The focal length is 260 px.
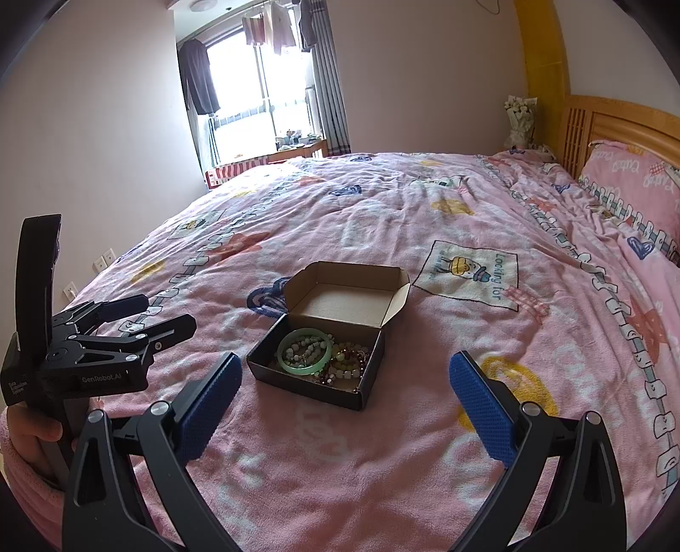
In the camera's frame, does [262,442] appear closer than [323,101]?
Yes

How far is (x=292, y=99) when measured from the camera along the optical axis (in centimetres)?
229.7

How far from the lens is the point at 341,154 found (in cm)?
242.7

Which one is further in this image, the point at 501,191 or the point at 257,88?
the point at 257,88

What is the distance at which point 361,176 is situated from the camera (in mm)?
1003

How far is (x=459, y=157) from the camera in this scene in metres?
1.148

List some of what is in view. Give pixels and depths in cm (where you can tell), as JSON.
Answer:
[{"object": "flower bouquet", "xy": [521, 121], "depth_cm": 120.8}, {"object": "bangle", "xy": [298, 368]}]

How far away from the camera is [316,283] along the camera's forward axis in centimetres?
45.0

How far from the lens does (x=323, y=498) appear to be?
0.182m

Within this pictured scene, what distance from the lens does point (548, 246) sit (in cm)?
44.9

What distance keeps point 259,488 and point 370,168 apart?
3.908 ft

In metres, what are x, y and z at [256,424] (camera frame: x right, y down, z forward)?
(-0.101, 0.169, 0.259)

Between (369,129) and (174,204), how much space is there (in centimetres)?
168.2

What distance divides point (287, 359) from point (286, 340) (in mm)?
27

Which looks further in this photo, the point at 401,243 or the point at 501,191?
the point at 501,191

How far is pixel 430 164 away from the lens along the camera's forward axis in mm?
1085

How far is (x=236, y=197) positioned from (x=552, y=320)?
110.9 centimetres

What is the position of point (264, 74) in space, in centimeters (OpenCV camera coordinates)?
(-86.5, -227.7, 213.9)
